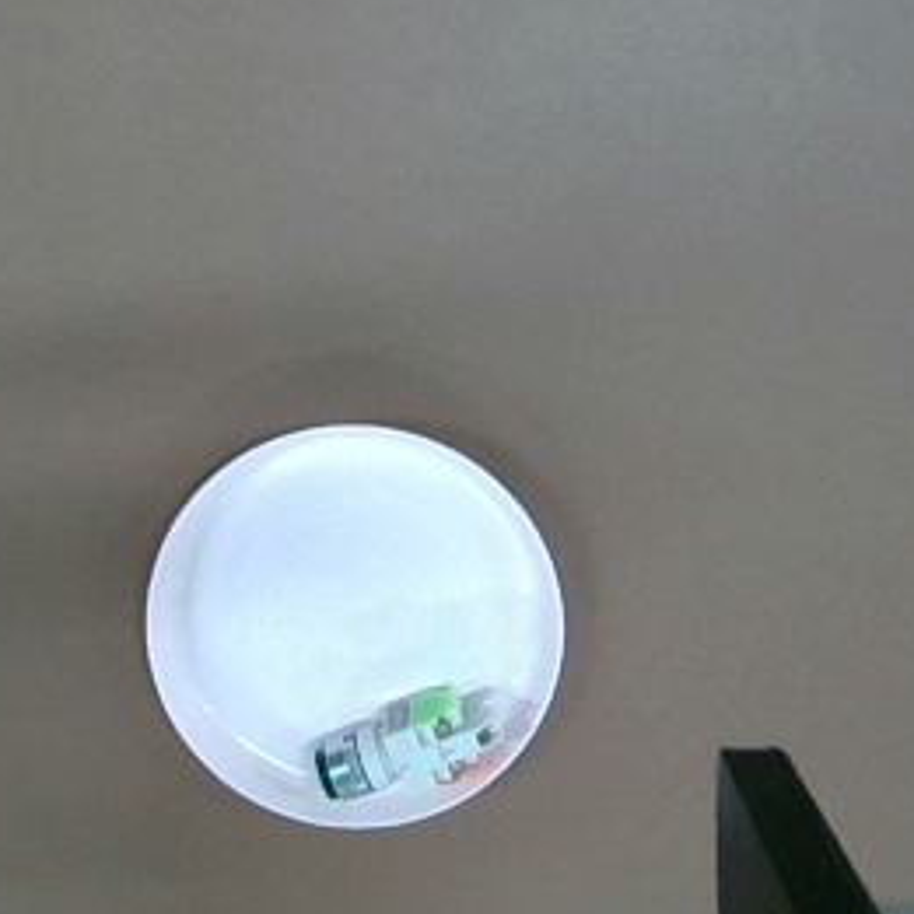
**Question:** Any idea how wide the white plate is in inches? Tell me briefly.
**Answer:** The white plate: about 7.1 inches.

